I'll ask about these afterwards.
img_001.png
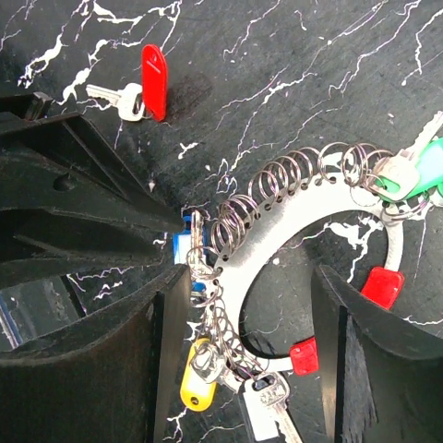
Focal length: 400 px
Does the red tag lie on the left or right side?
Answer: left
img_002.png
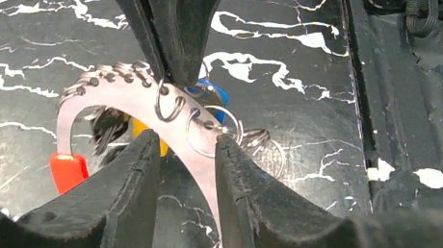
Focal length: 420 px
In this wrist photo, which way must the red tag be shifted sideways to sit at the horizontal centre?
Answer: right
